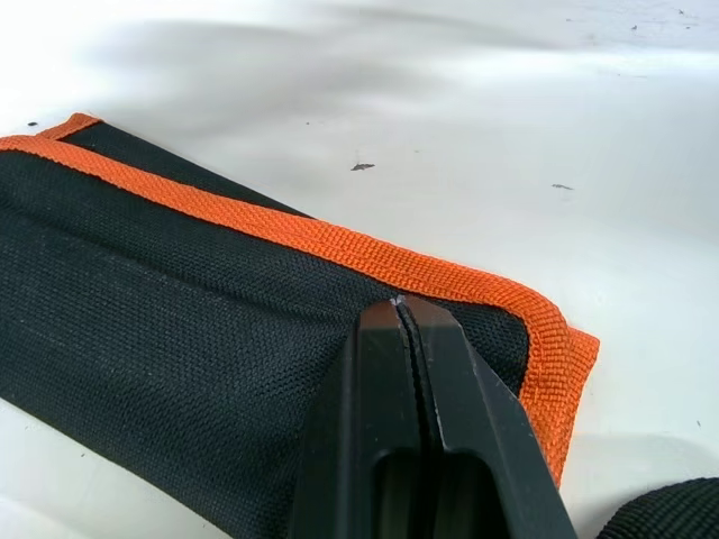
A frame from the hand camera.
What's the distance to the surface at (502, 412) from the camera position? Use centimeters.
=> 6.3 centimeters
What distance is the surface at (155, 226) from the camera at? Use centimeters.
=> 11.5 centimeters
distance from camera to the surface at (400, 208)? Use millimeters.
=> 132 millimeters
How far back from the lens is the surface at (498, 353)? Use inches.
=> 3.5 inches
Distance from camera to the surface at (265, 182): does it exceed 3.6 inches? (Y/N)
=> Y
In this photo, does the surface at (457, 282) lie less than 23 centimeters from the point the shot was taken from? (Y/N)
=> Y
